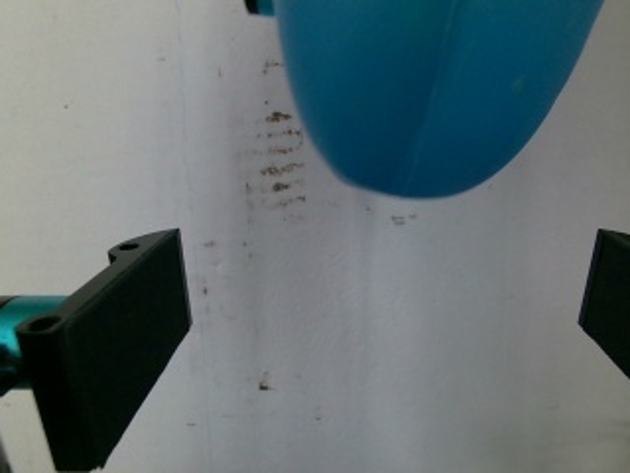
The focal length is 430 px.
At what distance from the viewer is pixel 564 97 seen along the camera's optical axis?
0.265 m

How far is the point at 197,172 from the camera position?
0.289 metres

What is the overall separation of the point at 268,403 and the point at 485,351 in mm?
151

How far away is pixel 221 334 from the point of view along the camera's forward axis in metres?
0.294

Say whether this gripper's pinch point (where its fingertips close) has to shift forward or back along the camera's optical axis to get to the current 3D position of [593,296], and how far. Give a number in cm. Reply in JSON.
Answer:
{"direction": "back", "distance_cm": 1.8}

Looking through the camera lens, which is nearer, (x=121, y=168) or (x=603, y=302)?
(x=603, y=302)

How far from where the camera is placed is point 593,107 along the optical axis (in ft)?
0.867

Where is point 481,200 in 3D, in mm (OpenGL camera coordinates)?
(110, 24, -274)

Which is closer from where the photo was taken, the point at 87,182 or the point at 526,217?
the point at 526,217

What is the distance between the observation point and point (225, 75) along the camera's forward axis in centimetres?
28.3

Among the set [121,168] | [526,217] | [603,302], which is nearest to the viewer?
[603,302]

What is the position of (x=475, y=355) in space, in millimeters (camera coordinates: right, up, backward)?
(108, -80, -281)

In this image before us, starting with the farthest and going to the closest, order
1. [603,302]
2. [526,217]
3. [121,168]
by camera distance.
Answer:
[121,168] → [526,217] → [603,302]

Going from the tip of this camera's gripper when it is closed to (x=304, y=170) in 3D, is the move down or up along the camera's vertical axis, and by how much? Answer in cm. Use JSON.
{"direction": "up", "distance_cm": 5.1}

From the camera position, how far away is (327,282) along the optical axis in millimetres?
286

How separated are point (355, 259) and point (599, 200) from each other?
166mm

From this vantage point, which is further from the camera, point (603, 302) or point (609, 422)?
point (609, 422)

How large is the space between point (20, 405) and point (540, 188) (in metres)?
0.384

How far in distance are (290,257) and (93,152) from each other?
14.8cm

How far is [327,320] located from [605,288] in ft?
0.688

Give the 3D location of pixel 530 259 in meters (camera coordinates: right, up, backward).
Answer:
(0.143, -0.015, -0.274)

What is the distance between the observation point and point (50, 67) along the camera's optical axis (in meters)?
0.292

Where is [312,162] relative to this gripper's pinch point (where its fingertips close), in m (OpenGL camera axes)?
(-0.020, 0.056, -0.170)

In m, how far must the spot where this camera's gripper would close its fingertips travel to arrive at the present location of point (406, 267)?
0.174

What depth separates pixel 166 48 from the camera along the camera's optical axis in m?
0.285

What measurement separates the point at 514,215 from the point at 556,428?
0.149 meters

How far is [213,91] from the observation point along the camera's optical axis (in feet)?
0.932
